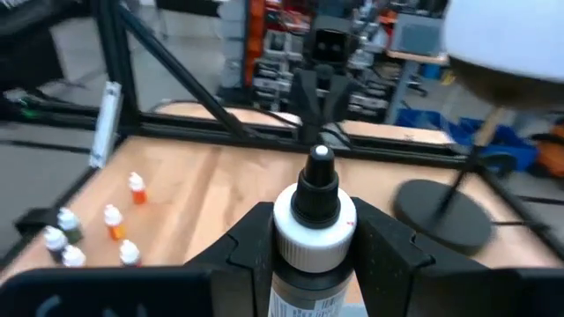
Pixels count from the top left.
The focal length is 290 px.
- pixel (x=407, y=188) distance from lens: 18.8 in
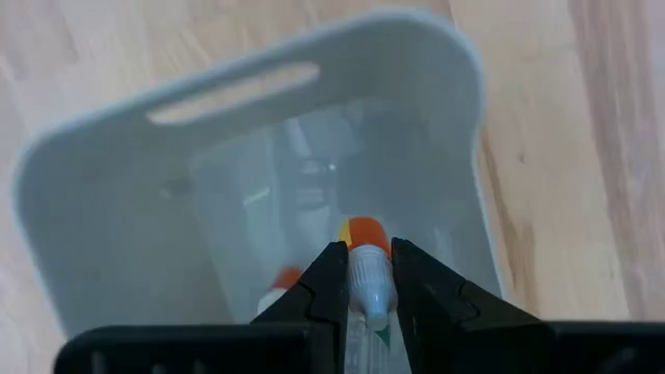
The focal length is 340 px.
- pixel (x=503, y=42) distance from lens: 5.9 in
